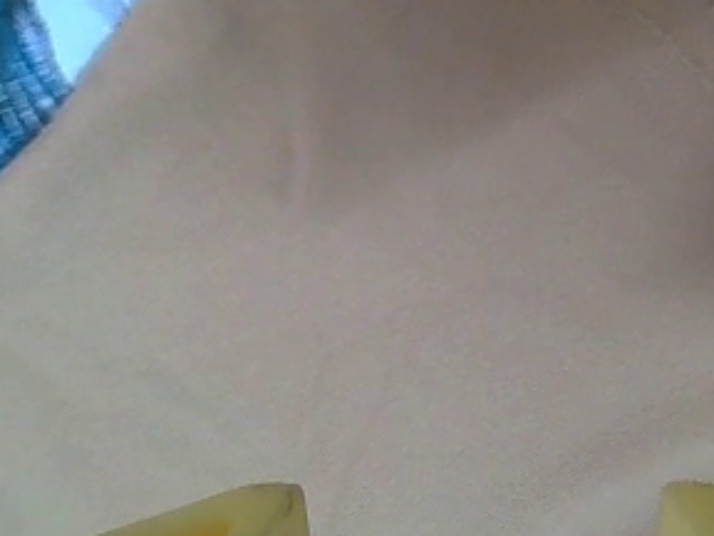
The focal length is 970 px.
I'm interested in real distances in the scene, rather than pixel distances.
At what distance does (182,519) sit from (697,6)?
7.2 centimetres

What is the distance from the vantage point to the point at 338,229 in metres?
0.133

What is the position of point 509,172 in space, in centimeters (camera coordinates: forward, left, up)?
(11.9, -1.9, 1.2)

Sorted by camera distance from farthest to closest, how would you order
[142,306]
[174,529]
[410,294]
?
1. [142,306]
2. [410,294]
3. [174,529]

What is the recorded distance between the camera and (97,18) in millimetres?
133

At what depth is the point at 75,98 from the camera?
0.141 metres

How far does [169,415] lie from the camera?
164mm

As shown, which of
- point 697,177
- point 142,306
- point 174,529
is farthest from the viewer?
point 142,306

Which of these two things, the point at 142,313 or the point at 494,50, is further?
the point at 142,313

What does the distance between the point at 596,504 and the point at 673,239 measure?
4.4 cm

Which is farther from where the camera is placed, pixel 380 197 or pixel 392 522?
pixel 392 522

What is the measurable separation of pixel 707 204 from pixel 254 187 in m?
0.061

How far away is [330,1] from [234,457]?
0.258ft

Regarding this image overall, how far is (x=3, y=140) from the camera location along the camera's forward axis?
150 millimetres

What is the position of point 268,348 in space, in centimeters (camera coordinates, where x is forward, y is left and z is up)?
(14.9, 1.3, -1.2)

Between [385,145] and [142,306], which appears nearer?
[385,145]

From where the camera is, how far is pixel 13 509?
0.632 feet

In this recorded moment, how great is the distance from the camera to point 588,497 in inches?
5.41

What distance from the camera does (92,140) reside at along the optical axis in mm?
143

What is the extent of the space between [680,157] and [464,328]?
0.039m

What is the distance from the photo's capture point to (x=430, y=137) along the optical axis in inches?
4.76

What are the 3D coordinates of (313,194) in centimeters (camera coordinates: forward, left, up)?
(13.2, 0.6, 1.0)

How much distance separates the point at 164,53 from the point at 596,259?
2.48 inches
